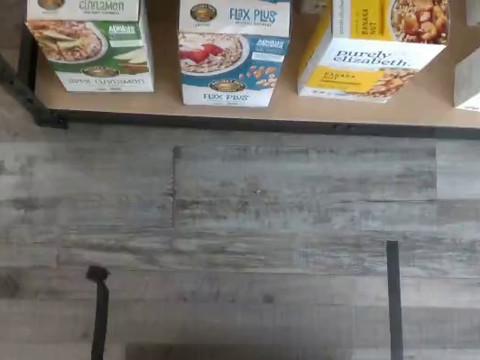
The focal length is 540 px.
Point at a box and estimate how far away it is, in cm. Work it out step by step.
Position in the image: (234, 42)
Endpoints: (179, 53), (286, 53)
Span in the image = 286 - 179 = 107 px
Real span ≈ 12.5 cm
Distance from the camera = focal length · real span / span in the image = 540 · 12.5 / 107 = 63.1 cm
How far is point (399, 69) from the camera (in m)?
0.682
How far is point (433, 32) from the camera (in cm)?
61.0
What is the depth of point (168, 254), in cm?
85.7
